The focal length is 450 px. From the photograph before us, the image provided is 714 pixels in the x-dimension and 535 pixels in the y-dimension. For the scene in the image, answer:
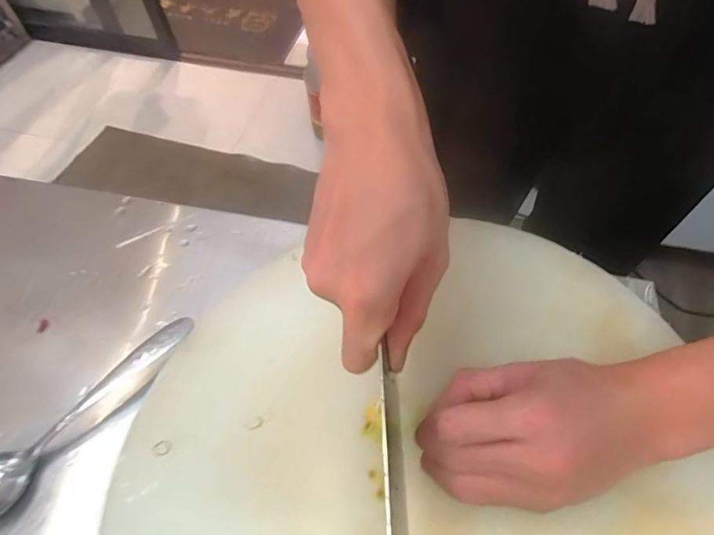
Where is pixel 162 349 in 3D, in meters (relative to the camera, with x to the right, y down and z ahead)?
(-0.143, 0.061, 0.364)

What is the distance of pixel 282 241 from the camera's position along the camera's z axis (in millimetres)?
435

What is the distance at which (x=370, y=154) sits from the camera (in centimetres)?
23.8

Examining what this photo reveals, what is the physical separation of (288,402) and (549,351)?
20.1 cm

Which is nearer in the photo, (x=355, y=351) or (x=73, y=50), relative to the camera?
(x=355, y=351)

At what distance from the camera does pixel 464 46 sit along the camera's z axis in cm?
45.4

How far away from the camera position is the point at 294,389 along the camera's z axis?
33.6 cm

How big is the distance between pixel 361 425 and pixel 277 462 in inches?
2.34

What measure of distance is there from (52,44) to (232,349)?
2520 mm

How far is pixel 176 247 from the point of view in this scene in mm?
445

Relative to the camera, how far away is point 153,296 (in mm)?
419

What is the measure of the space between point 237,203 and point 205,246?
1.169 meters

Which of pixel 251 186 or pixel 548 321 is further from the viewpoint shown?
pixel 251 186

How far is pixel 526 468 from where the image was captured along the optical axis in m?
0.229

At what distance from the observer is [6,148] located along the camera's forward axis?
1.790 metres

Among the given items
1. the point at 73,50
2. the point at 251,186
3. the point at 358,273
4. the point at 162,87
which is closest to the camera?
the point at 358,273

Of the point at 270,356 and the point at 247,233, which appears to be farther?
the point at 247,233

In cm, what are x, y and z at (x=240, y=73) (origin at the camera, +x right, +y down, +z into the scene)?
(-48.3, -83.2, 198.7)

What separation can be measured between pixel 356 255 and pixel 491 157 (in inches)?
12.28

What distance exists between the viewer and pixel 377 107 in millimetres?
243

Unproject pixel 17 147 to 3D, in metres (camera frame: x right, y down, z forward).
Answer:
(-1.204, -0.436, 1.789)

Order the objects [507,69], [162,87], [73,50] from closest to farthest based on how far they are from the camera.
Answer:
[507,69] < [162,87] < [73,50]

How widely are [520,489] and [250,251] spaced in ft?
0.996
